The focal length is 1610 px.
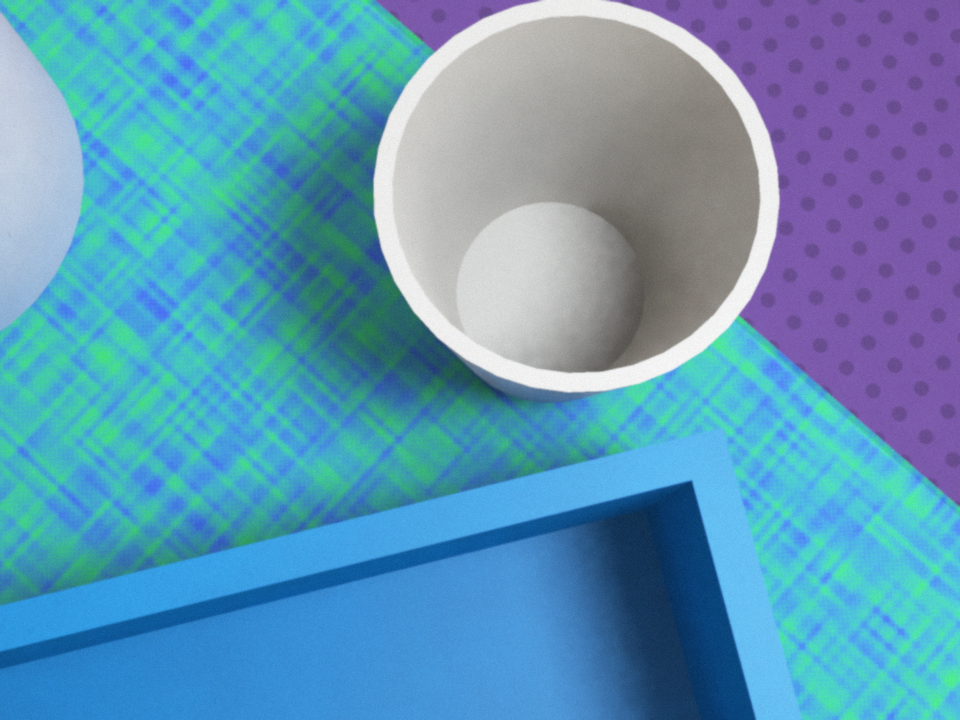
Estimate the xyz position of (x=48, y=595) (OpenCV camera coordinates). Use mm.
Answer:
(-71, 39, 264)

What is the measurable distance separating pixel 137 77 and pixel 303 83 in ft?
0.121

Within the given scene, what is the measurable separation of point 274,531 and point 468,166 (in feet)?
0.295

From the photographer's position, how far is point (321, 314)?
348 millimetres

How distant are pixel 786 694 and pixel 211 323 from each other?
151 millimetres

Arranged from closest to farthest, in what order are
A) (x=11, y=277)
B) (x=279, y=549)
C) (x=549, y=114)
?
(x=279, y=549) < (x=549, y=114) < (x=11, y=277)

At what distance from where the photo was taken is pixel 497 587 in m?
0.336

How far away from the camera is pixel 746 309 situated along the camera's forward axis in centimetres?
112.0

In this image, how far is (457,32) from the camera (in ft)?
3.774

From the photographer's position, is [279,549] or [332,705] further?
[332,705]

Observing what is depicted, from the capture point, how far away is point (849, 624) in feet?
1.110

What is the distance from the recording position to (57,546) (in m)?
0.340

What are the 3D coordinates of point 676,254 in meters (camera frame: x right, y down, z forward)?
(0.039, -0.021, 0.317)

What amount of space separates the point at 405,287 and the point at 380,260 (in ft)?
0.300

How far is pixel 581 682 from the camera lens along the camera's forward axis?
13.11 inches

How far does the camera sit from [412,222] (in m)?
0.283

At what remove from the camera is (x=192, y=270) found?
34.9 cm

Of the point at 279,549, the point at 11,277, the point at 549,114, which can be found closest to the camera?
the point at 279,549

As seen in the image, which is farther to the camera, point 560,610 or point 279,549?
point 560,610

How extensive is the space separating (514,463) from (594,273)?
0.044 meters

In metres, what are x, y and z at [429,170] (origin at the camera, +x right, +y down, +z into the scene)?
(-0.009, -0.034, 0.290)

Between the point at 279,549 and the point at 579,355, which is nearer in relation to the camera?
the point at 279,549

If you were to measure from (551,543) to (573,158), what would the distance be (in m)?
0.080
